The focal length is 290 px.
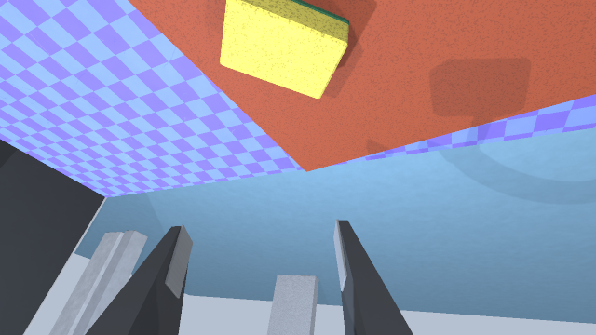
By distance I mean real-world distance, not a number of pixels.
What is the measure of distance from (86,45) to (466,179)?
4.901 ft

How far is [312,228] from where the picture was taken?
2.10m

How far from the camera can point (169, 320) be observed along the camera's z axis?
0.09 metres

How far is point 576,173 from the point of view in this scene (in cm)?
122.6

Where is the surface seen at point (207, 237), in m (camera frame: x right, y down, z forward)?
(-0.832, 0.644, 2.613)

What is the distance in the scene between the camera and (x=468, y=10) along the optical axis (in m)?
0.21

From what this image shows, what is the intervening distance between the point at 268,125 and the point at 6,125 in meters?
0.42

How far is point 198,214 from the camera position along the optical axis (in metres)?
2.19

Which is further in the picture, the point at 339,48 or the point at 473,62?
the point at 473,62

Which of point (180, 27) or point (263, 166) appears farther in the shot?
point (263, 166)

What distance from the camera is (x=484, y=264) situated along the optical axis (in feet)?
7.26

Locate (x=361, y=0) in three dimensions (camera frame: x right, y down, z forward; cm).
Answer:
(4.9, -12.9, 22.0)

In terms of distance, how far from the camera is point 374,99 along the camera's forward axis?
0.29 metres

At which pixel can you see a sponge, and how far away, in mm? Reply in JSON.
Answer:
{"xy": [284, 43], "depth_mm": 219}

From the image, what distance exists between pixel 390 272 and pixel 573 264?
1.29 meters

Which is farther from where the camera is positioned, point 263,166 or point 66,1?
point 263,166

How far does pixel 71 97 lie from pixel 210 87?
0.643ft

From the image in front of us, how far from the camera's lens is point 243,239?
2.52 metres
